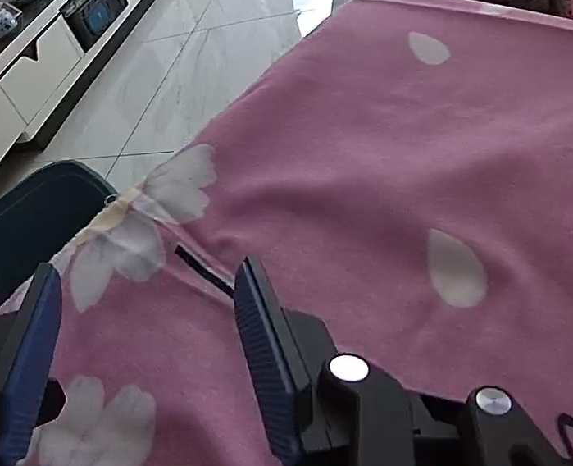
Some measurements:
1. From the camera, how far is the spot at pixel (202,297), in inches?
Approx. 9.2 inches
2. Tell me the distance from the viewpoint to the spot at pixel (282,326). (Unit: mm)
Approx. 97 millimeters
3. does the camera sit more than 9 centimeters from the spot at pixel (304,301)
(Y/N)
Y
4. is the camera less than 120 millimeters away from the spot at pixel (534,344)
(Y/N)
N
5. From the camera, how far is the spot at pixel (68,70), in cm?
Approx. 181.9 centimeters
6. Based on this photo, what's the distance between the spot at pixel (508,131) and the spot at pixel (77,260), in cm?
Approx. 24.6 centimeters
